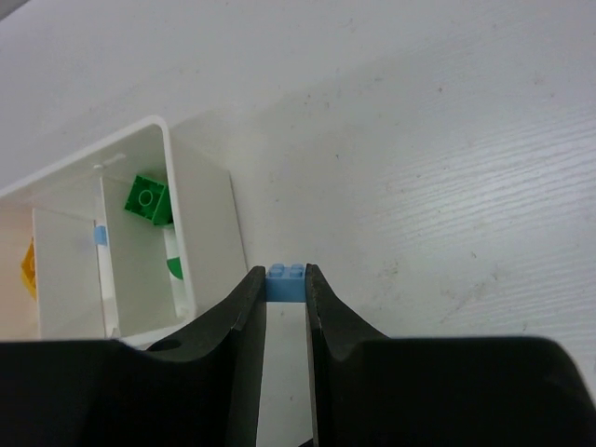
Input: I need to know: is the pale blue brick @ 285,279 over 0.07 metres from the camera? True or false?
Output: true
Input: How far from point 366,148 is the pale blue brick @ 285,279? Use a full sentence.
Output: Point 366,148 lies at a distance from the pale blue brick @ 285,279 of about 0.168 metres.
Input: Compute the depth of point 192,300 in camera coordinates. Use a full sentence.
Output: The distance between the lens and point 192,300 is 0.210 metres.
Input: which is deeper point 53,296 or point 536,39
Use a full sentence.
Output: Looking at point 53,296 and point 536,39, the one further back is point 53,296.
Input: Give me the range from the camera to point 275,208. Use a full sentence.
Output: Point 275,208 appears at a camera distance of 0.302 metres.
Input: Measure how far point 536,39 and point 113,62 are from each other. Use a full sentence.
Output: The 3D distance between point 536,39 and point 113,62 comes to 0.401 metres.
